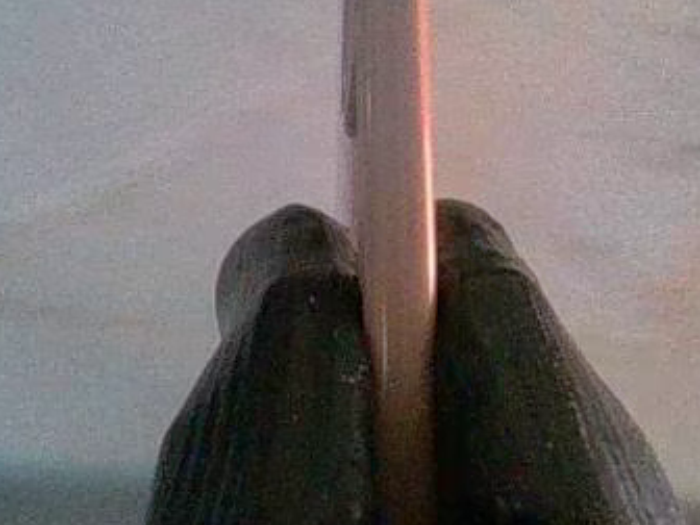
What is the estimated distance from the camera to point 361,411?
6.5 centimetres

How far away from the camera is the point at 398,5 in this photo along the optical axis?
0.294 ft

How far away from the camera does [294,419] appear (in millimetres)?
63

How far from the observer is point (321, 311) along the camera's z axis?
0.070 meters

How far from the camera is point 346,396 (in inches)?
2.56

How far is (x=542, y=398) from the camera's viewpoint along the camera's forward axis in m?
0.065

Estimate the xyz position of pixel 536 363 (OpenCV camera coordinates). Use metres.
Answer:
(0.014, 0.008, 0.068)

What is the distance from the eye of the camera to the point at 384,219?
0.078 meters

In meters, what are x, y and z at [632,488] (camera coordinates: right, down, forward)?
(0.020, 0.016, 0.062)

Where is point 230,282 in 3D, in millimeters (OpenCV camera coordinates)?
(-12, 2, 84)

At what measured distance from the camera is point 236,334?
7.2 centimetres

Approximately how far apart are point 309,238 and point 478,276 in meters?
0.016

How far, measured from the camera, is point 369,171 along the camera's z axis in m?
0.081
